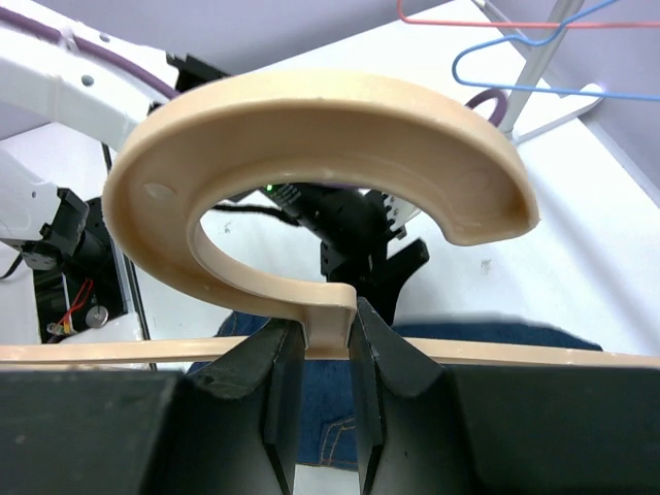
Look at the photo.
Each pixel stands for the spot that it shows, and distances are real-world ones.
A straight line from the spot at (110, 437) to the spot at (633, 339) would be 23.6 inches long.
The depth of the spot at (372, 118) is 2.4 inches.
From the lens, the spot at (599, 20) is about 22.6 inches away.
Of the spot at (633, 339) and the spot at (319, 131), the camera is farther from the spot at (633, 339).
